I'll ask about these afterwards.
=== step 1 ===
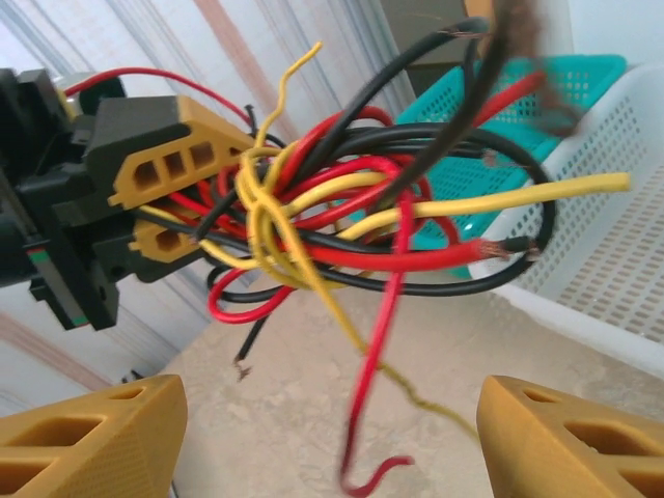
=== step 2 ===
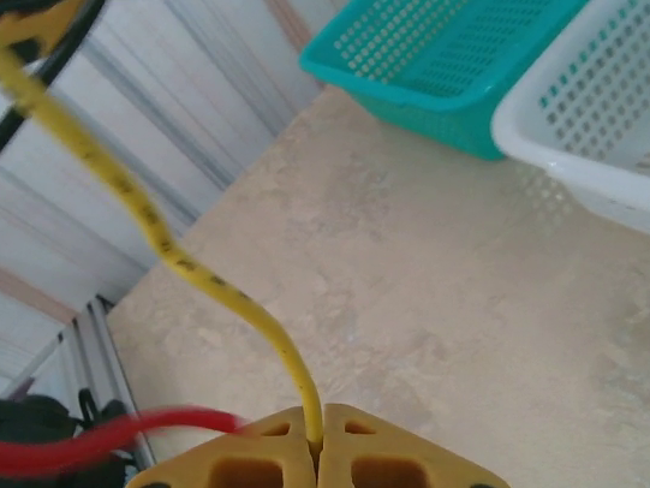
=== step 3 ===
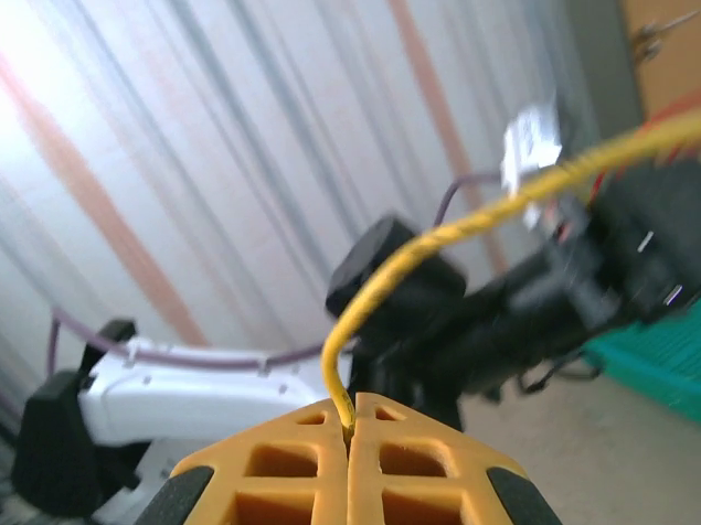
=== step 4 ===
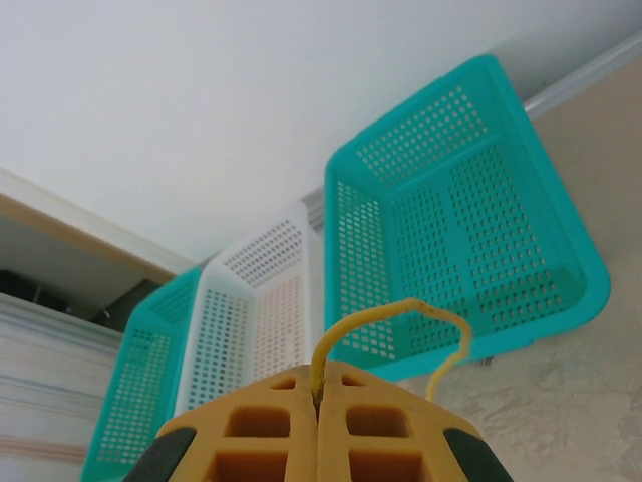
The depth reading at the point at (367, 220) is 57.1 cm.
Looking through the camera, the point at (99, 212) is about 75.5 cm away.
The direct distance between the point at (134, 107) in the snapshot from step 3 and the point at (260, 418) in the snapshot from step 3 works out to 48.3 cm.
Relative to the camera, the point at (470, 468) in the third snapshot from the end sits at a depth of 6.7 cm.
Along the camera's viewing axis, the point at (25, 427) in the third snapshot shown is 28.5 cm out.
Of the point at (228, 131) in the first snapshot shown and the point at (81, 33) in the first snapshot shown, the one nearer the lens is the point at (228, 131) in the first snapshot shown.
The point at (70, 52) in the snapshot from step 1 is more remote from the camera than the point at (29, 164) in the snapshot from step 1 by 38.8 cm.
